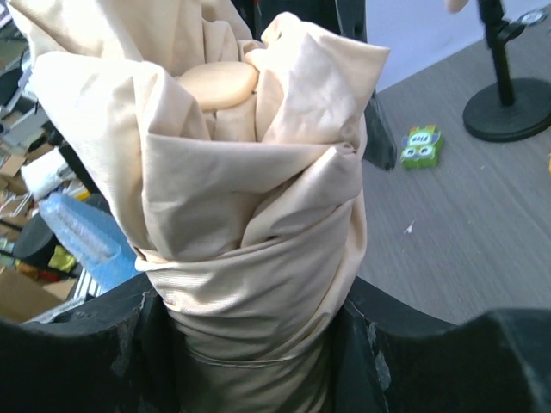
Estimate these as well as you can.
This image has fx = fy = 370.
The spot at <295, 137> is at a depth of 0.074 m.
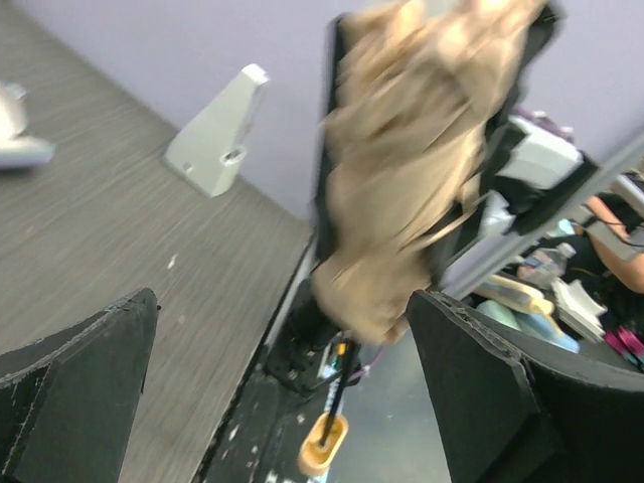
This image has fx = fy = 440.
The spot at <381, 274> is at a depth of 0.186 m.
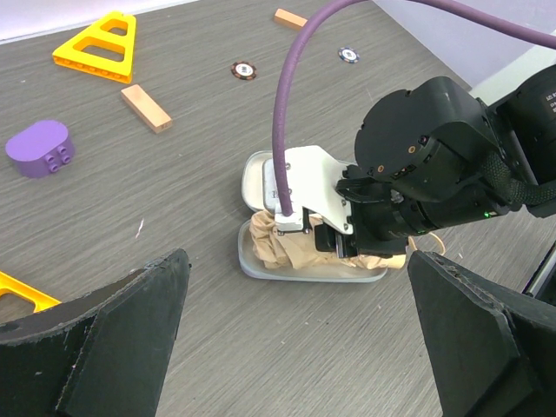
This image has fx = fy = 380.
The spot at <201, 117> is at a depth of 0.535 m.
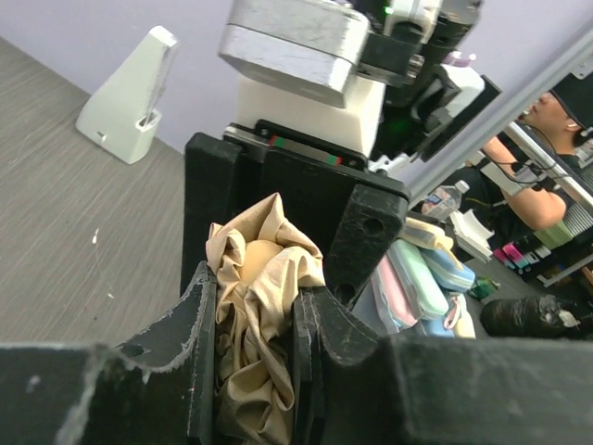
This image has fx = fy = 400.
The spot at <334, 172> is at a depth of 0.161 m.
